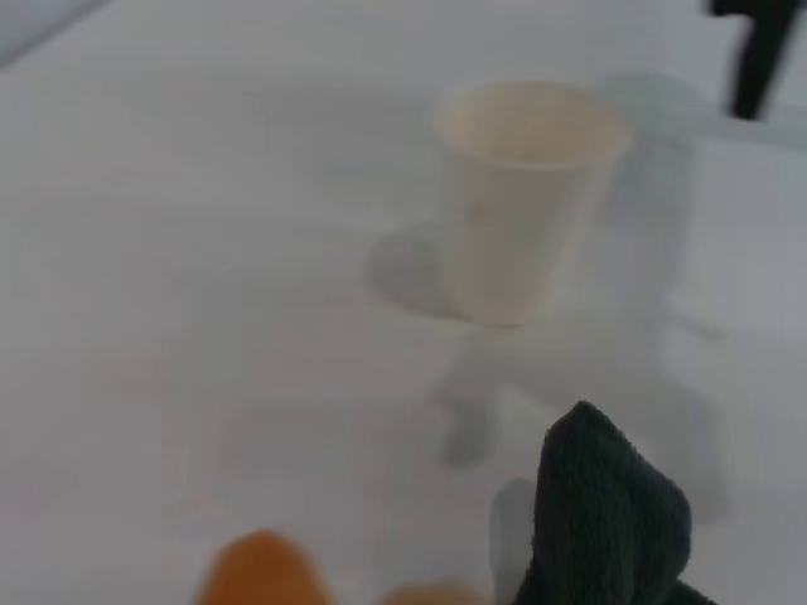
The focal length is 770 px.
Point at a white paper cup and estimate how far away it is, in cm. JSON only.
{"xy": [534, 148], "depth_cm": 31.2}
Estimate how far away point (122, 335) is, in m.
0.305
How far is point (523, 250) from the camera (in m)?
0.292
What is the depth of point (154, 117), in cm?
43.8
